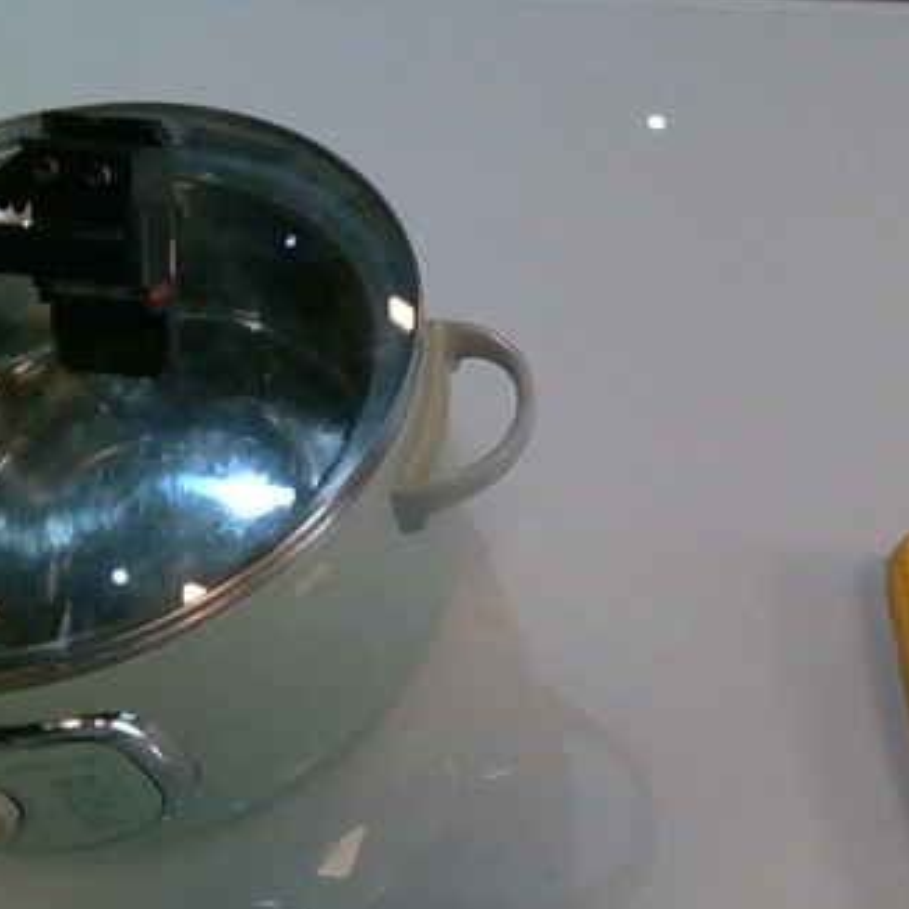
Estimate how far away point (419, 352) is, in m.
0.353
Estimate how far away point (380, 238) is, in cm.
38.8
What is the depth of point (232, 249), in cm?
42.7
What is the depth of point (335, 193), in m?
0.404
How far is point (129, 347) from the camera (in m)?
0.267
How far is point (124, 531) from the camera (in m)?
0.428
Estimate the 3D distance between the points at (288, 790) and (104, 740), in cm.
8.9
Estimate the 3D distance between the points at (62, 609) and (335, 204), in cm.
16.8
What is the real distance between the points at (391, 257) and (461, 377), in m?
0.051
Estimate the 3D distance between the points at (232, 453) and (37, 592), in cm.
20.9
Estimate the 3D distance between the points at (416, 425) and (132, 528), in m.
0.153
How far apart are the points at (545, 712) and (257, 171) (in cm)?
24.5
